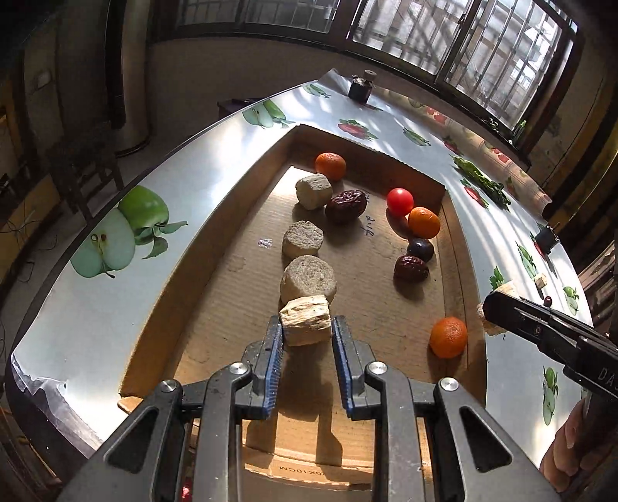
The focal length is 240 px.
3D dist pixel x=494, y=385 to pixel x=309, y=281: 0.209 m
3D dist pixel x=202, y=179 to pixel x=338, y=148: 0.153 m
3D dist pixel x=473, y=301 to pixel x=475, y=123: 1.319 m
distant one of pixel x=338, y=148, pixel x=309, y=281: pixel x=338, y=148
